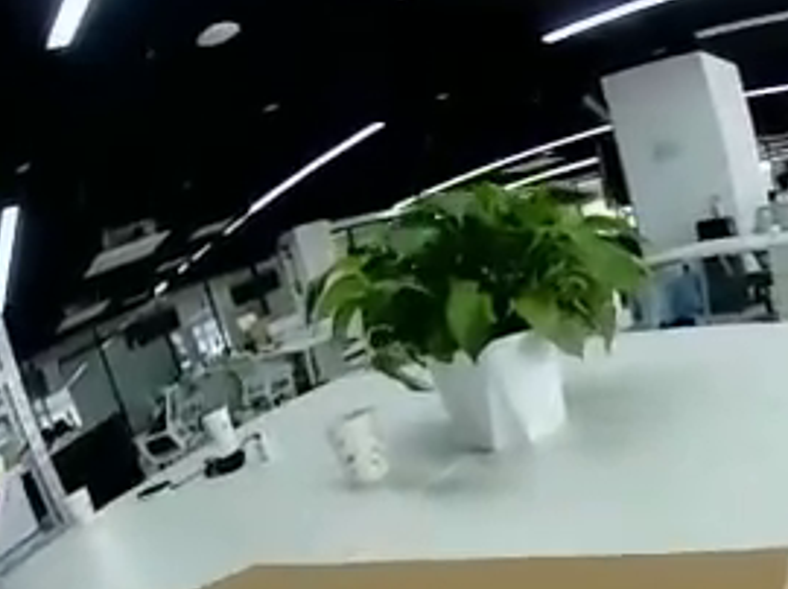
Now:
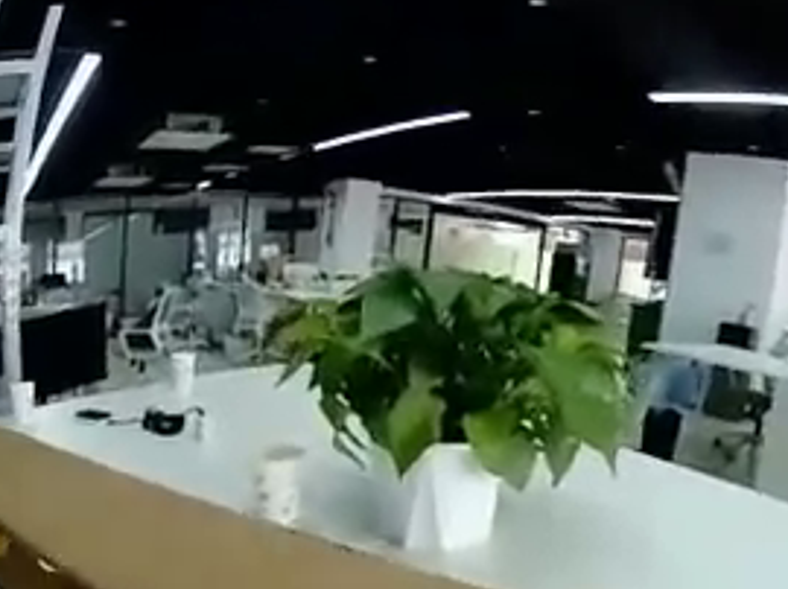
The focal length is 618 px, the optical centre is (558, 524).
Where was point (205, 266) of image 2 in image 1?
[193, 361]
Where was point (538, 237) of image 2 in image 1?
hidden
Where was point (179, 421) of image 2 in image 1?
[238, 456]
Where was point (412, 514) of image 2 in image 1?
[491, 409]
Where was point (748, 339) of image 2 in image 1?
[727, 228]
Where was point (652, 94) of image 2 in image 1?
[544, 37]
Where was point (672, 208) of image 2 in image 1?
[608, 136]
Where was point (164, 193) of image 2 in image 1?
[127, 310]
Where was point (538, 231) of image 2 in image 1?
hidden
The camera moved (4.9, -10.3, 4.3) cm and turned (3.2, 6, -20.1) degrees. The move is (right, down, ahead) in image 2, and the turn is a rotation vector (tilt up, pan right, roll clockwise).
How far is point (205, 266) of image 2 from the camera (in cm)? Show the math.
Match in image 1: (193, 361)
Lens distortion: too large to triangulate
Estimated depth: about 528.2 cm
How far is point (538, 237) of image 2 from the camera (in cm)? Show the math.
Match in image 1: hidden, so can't triangulate
Estimated depth: about 548.0 cm
